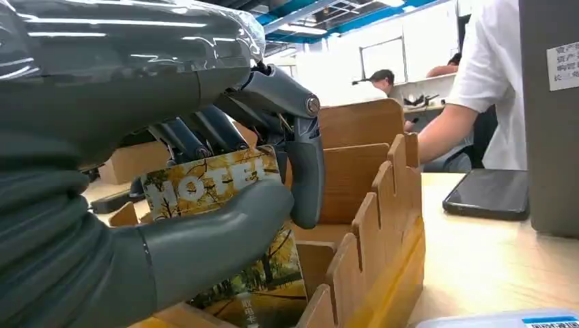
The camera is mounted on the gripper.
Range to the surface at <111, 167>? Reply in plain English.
The surface at <111, 167> sits 728 mm from the camera.

